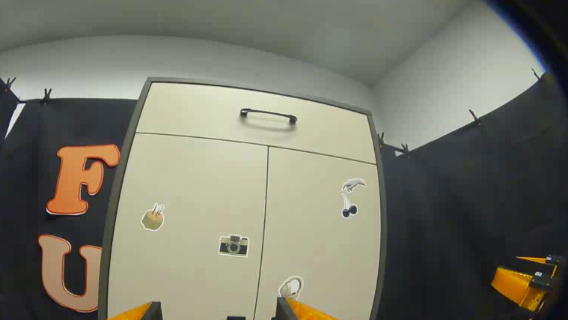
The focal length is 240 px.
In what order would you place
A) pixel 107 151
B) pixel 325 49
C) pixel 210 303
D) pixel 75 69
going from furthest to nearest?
1. pixel 325 49
2. pixel 75 69
3. pixel 107 151
4. pixel 210 303

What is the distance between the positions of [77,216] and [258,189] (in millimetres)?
689

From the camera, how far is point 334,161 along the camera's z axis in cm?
47.7

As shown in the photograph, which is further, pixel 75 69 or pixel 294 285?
pixel 75 69

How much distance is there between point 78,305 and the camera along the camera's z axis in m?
0.445

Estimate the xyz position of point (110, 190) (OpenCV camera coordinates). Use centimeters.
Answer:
(-59.1, 10.5, 65.8)

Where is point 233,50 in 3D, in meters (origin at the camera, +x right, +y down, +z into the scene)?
(-0.356, -1.085, 1.851)

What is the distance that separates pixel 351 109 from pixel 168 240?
512 mm

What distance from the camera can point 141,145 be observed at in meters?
0.384

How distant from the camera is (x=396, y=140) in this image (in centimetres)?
197.9

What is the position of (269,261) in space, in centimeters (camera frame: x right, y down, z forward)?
(-1.8, 18.7, 36.3)

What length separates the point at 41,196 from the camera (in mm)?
531

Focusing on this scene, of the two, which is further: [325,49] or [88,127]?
[325,49]

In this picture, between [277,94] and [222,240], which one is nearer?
[222,240]

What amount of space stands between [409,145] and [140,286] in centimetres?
205.7

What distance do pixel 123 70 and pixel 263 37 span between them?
1.185 meters

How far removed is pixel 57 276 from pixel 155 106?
777 millimetres

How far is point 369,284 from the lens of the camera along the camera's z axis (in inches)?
14.80

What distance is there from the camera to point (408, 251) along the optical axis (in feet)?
2.741

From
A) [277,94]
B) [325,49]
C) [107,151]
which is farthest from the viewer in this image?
[325,49]

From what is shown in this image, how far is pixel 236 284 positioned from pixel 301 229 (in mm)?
153

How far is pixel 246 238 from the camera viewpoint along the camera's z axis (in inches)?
14.56

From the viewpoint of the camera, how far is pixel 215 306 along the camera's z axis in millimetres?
307
